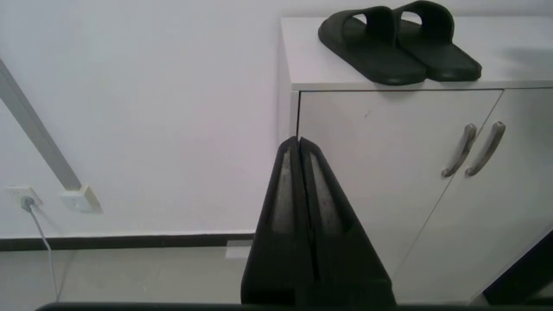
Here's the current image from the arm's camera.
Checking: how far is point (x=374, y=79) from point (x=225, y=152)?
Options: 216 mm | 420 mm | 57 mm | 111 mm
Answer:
420 mm
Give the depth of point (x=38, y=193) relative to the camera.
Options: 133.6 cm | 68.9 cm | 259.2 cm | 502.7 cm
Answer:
68.9 cm
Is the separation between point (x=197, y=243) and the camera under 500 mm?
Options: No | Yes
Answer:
No
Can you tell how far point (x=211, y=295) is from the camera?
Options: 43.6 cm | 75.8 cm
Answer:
75.8 cm
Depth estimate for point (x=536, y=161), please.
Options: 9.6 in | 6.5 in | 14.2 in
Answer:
14.2 in
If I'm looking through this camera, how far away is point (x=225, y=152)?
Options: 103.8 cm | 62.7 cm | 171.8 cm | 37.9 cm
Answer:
62.7 cm
